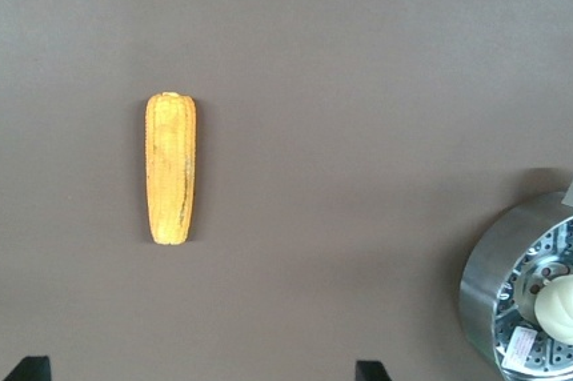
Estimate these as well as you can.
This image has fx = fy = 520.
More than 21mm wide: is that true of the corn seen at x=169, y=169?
Yep.
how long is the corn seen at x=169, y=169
15.4cm.
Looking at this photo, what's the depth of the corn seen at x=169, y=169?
51.1cm.
